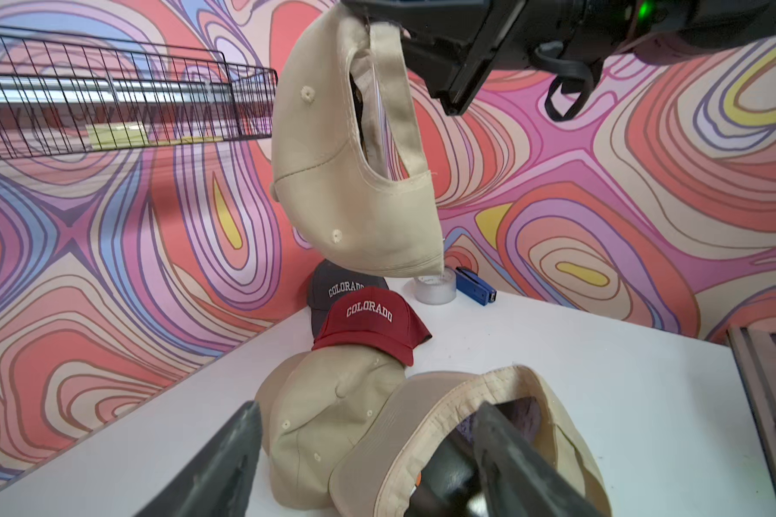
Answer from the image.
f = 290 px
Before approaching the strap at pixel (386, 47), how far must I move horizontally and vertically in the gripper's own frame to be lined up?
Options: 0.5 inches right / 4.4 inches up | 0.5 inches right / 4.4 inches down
0.5 inches right / 4.4 inches up
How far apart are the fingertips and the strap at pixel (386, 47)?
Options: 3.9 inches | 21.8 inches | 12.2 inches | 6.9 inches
6.9 inches
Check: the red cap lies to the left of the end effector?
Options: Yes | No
No
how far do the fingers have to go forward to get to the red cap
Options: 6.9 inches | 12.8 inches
12.8 inches
